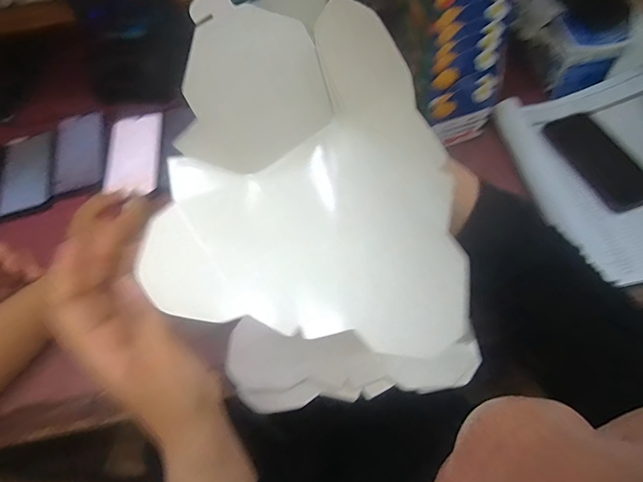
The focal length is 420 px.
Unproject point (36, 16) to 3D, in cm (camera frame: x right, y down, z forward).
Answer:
(-49.9, -39.4, 76.4)

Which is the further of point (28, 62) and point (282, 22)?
point (28, 62)

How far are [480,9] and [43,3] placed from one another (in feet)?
2.536

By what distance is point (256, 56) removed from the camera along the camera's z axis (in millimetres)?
292

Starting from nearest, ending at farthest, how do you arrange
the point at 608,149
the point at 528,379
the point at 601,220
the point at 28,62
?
the point at 528,379
the point at 601,220
the point at 608,149
the point at 28,62

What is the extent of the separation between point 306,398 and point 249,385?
5.8 cm

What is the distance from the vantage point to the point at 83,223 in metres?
0.493

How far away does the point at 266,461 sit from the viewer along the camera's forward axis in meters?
0.441

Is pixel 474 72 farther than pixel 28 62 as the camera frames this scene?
No

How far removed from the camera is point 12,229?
605mm

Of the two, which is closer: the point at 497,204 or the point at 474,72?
the point at 497,204

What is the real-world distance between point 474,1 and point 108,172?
53.2 cm

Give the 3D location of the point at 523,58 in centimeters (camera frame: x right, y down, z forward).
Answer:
(32.0, -28.8, 64.2)

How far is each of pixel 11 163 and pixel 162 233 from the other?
51.2 cm

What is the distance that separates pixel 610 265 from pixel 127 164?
64.7 centimetres

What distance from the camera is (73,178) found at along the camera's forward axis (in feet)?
2.098

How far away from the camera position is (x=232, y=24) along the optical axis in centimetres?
27.3

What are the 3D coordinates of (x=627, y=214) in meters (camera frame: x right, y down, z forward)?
(0.369, -0.032, 0.482)

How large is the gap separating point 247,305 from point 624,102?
573 millimetres

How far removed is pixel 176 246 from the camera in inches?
12.22

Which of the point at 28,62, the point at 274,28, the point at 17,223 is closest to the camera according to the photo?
the point at 274,28

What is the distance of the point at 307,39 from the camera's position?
29.9cm

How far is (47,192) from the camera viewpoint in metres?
0.633
